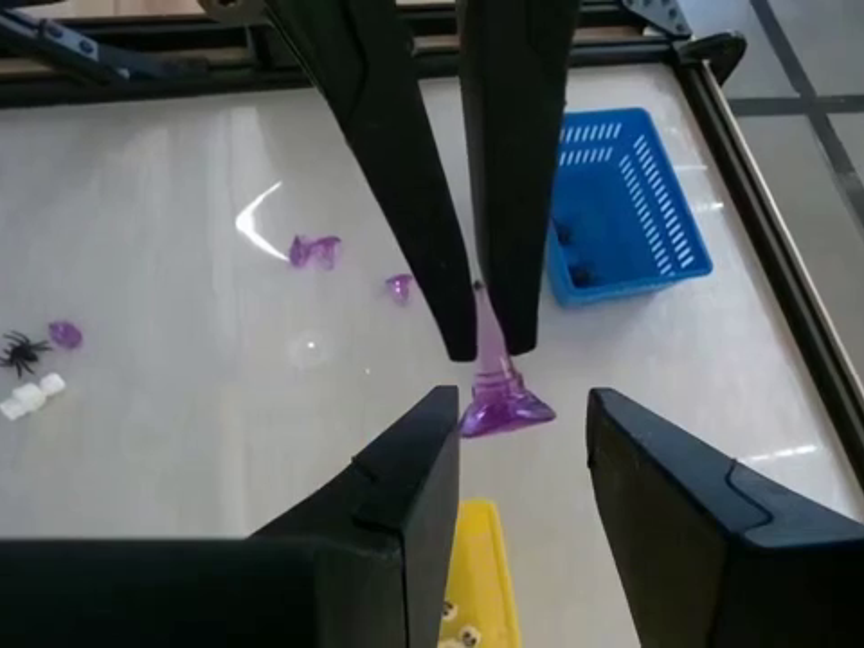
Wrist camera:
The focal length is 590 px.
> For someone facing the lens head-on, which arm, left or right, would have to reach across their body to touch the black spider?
Left.
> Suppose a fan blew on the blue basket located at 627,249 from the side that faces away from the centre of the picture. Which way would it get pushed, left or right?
Left.
